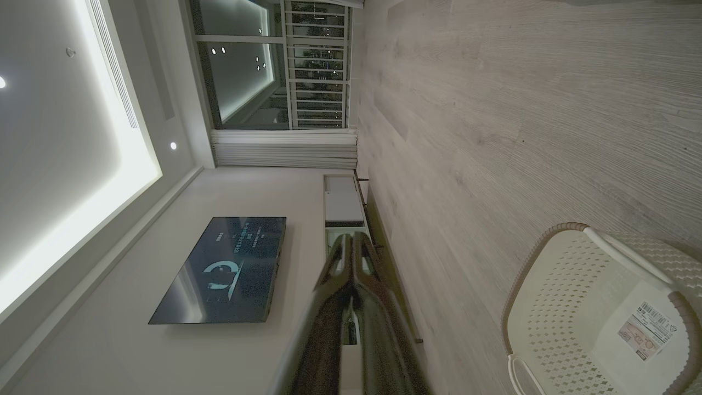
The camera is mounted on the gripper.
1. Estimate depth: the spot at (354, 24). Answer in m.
About 3.670 m
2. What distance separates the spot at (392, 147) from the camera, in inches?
About 80.3 in
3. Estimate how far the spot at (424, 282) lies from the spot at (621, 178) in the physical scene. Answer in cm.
About 109.1 cm
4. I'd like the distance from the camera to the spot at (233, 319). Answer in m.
About 1.799 m
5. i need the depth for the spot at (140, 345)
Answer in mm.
About 1705 mm
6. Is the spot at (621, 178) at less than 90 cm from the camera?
Yes
